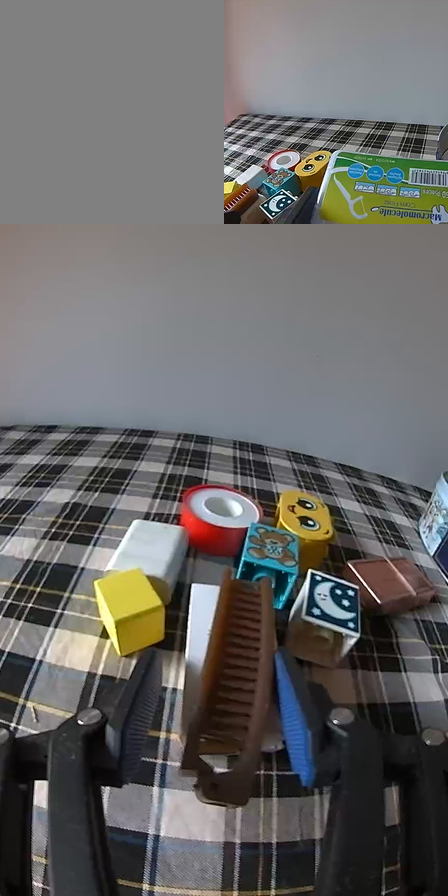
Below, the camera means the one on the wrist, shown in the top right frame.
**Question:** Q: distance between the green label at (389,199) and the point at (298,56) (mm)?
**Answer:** 418

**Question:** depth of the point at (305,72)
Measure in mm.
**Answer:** 456

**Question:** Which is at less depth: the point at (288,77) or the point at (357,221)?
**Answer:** point at (357,221)

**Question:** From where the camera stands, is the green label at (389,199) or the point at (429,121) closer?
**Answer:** green label at (389,199)

